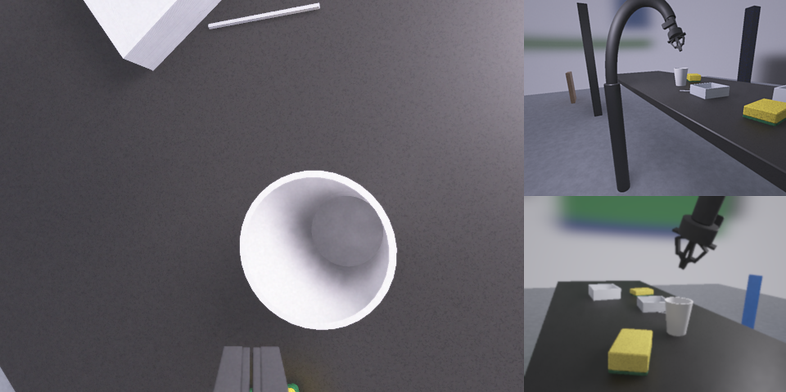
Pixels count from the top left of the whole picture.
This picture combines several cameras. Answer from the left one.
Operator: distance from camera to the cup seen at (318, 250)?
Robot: Roughly 29.3 cm from the viewpoint.
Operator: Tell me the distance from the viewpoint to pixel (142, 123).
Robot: Roughly 34.5 cm from the viewpoint.
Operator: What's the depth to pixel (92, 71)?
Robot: Its depth is about 36.2 cm.
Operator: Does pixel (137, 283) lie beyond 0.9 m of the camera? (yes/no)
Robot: no
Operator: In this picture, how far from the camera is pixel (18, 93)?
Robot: It's 39.3 cm away.
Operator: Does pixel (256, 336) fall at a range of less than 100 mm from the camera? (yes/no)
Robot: no
